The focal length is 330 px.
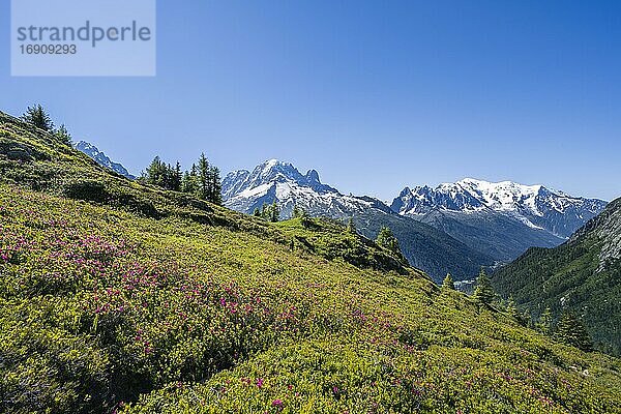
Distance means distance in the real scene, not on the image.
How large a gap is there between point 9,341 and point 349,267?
36401 mm

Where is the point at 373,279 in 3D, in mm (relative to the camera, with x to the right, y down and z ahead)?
(7270, 8472, 38219)

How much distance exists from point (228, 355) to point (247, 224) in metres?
33.4

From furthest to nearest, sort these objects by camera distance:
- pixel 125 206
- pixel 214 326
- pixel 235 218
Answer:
pixel 235 218, pixel 125 206, pixel 214 326

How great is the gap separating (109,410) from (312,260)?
2958cm

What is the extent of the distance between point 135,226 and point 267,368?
19.6 meters

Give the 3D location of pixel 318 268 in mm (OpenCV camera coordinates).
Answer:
(783, 6209, 33188)

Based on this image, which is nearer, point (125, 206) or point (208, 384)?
point (208, 384)

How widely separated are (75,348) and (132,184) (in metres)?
37.2

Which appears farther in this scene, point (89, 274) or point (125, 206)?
point (125, 206)

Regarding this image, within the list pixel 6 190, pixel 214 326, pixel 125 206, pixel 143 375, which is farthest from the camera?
pixel 125 206

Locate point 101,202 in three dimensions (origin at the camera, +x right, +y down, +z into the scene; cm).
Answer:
(-1915, -43, 3022)

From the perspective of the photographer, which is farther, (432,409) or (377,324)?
(377,324)

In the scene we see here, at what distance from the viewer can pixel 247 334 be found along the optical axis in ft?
45.6

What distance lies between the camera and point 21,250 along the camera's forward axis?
13.9m

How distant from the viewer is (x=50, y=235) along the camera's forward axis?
16922 mm

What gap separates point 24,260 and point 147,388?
841cm

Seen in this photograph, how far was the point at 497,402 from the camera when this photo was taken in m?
12.9

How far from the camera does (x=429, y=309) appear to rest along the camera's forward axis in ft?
93.9

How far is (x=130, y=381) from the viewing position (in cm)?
984

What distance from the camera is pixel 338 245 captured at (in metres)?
53.0

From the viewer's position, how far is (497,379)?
14.9m

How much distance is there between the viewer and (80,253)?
15.9 metres
